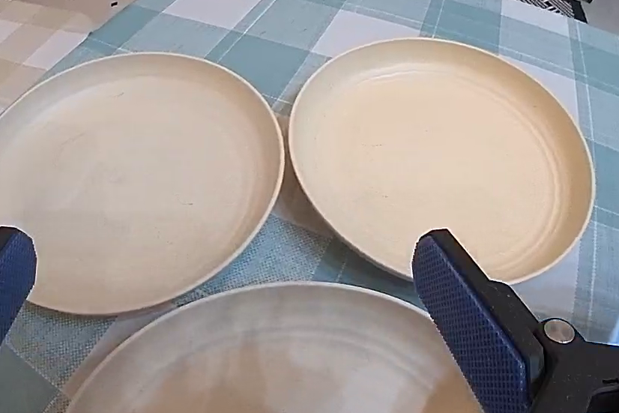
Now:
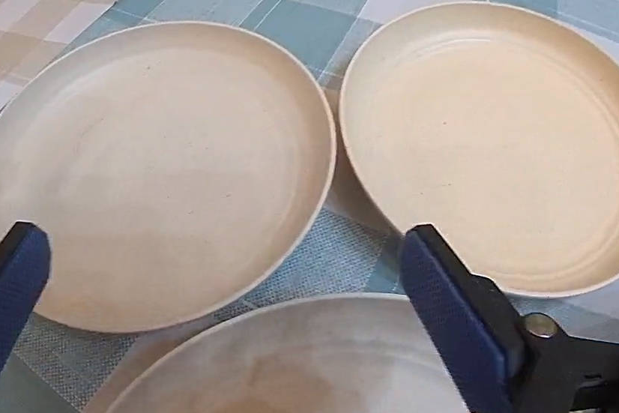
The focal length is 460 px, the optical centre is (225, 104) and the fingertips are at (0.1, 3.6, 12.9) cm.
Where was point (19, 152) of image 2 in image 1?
[3, 164]
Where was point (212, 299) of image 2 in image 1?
[174, 287]
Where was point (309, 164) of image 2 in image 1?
[262, 178]
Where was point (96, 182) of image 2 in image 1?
[73, 191]
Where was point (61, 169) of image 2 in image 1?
[42, 180]
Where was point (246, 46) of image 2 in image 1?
[210, 75]
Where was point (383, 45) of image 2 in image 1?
[331, 76]
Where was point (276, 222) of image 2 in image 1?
[233, 226]
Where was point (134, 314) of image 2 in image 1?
[107, 300]
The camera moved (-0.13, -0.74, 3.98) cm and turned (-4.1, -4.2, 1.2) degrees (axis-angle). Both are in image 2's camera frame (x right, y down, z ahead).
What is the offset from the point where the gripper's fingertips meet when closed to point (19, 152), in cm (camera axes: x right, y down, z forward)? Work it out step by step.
Match in image 1: (3, 164)
Lens distortion: too large to triangulate
Depth ≈ 27.4 cm
Right of the camera ≈ -13.2 cm
Down from the camera ≈ 3.1 cm
Offset = (right, down, depth) - fingertips = (-13.2, 3.1, 27.4) - (0.1, 3.6, 12.9) = (-13.3, -0.5, 14.5) cm
If I closed now, would that point be between the fingertips? no
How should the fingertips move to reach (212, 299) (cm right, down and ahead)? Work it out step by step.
Match in image 1: (174, 287)
Lens distortion: large, but it has little effect on this depth
With the camera's turn undone = (174, 287) rotated by (4.1, 4.2, -1.2) degrees = (212, 250)
Parallax in y = 250 - 299 = -49 px
Pixels from centre = 250 - 104 = 146 px
Depth = (focal length * move down - pixels from centre * move ahead) / parallax = (460 * (-0.74) - 146 * 3.98) / (-49) = (-340.4 - 581.08) / (-49) = -921.48 / (-49) = 18.8 cm
Right of the camera ≈ -0.6 cm
Down from the camera ≈ 8.5 cm
Offset = (right, down, depth) - fingertips = (-0.6, 8.5, 18.8) - (0.1, 3.6, 12.9) = (-0.7, 4.9, 5.9) cm
If I closed now, would that point be between the fingertips? no
